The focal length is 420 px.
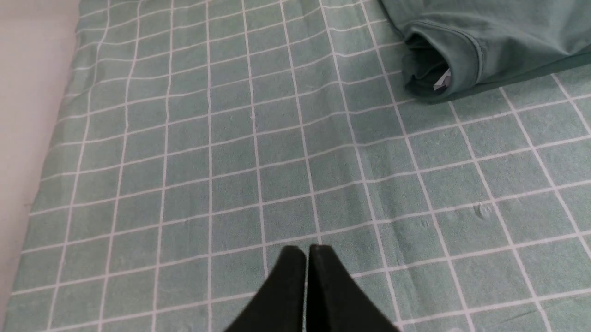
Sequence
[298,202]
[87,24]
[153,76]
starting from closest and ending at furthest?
[298,202], [153,76], [87,24]

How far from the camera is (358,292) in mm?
89

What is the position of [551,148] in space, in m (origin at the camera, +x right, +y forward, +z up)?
(0.211, 0.349, 0.019)

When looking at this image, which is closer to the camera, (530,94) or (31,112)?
(530,94)

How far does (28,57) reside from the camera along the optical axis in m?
0.578

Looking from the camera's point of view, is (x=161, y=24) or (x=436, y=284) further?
(x=161, y=24)

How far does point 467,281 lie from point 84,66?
48.9cm

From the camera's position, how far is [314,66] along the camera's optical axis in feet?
1.454

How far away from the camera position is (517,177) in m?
0.341

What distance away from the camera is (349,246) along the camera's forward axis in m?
0.336

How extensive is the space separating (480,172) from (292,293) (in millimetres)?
305

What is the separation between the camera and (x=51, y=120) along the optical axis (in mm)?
503

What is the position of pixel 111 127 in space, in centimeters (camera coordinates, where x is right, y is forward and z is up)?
(-20.5, 45.9, 4.8)

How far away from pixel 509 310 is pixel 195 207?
267mm

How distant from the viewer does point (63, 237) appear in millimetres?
393

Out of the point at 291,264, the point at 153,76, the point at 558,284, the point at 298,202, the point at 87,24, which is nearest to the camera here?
the point at 291,264

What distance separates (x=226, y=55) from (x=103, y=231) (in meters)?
0.234

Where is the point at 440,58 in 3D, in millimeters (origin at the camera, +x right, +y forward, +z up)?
(129, 379, 102)

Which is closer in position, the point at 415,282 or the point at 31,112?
the point at 415,282

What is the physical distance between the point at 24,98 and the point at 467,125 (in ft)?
1.732

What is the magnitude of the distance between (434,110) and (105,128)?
34.5 cm

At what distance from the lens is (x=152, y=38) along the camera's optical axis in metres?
0.525

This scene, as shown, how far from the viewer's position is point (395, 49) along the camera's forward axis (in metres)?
0.434
